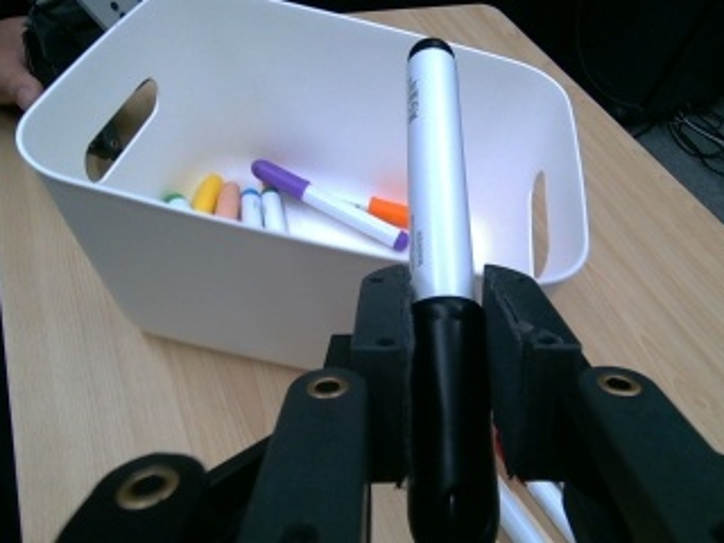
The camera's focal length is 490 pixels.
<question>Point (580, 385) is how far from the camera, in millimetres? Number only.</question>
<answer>67</answer>
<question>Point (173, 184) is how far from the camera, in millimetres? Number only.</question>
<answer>366</answer>
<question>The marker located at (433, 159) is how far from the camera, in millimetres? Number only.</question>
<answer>145</answer>
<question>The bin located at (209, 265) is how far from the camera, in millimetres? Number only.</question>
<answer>234</answer>
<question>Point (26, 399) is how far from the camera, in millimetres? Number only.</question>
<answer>299</answer>
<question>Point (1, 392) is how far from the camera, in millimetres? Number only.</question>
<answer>361</answer>
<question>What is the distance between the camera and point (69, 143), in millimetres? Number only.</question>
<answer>251</answer>
